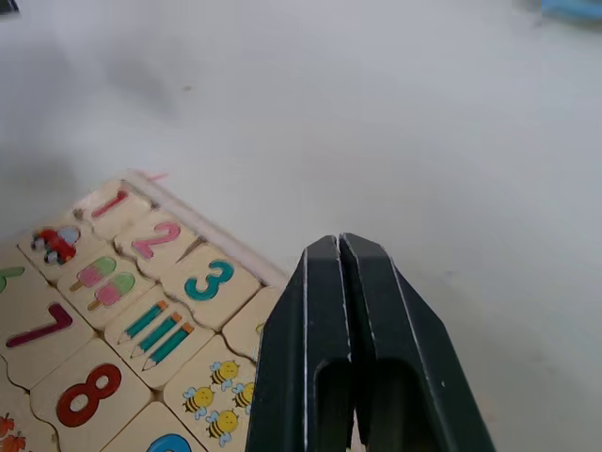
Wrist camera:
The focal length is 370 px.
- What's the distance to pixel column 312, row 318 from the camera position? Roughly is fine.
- I'd say 0.06 metres.
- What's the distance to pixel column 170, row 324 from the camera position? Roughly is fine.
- I'd say 0.14 metres.
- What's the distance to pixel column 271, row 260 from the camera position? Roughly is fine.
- I'd say 0.16 metres.
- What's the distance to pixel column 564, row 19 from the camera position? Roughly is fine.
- I'd say 0.32 metres.
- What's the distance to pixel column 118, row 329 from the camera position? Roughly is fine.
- I'd say 0.14 metres.
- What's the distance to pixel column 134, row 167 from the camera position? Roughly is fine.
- I'd say 0.21 metres.
